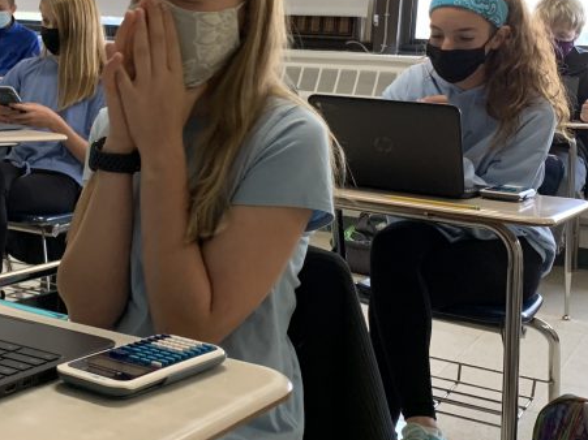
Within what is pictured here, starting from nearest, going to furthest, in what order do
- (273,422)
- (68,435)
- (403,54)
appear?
(68,435) < (273,422) < (403,54)

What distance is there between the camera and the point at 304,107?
126 cm

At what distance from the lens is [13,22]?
541 centimetres

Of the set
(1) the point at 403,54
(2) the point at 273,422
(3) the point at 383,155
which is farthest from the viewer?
(1) the point at 403,54

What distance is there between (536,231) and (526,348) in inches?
61.9

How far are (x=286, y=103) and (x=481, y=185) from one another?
1067 millimetres

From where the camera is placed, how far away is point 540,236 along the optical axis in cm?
232

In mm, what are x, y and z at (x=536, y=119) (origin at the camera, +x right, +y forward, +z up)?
(550, 2427, 232)

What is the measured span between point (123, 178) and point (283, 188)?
188mm

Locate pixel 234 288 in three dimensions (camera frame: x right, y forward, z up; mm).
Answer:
(-66, 1120, -74)

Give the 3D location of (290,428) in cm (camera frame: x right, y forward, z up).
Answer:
(-1, 112, -23)

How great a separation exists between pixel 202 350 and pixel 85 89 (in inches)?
101

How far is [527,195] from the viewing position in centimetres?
223

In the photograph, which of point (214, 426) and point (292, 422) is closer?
point (214, 426)

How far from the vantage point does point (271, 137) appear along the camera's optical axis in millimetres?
1197

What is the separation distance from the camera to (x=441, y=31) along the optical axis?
2.48 m

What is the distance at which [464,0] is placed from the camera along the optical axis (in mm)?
2423

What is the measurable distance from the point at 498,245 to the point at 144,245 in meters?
1.29

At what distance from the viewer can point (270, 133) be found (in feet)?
3.94

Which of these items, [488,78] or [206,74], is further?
[488,78]

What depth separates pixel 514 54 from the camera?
2469mm

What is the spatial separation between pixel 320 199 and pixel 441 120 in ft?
3.20
